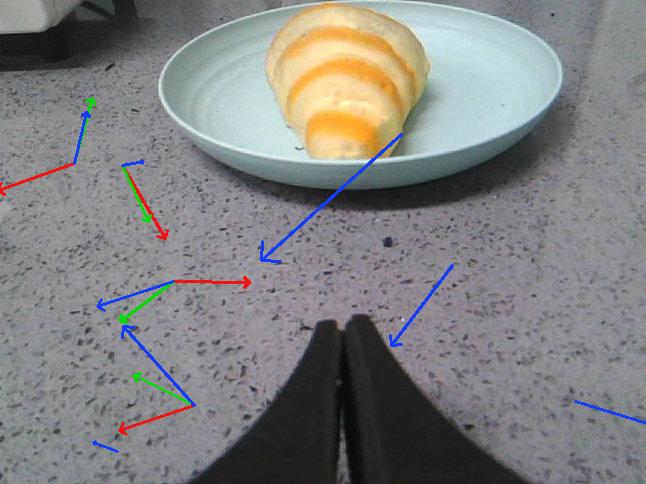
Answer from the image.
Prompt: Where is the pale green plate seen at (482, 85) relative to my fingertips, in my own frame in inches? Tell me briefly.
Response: That's 3.1 in to the right, 1.3 in up and 8.0 in forward.

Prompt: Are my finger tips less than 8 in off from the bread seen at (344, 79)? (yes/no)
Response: Yes

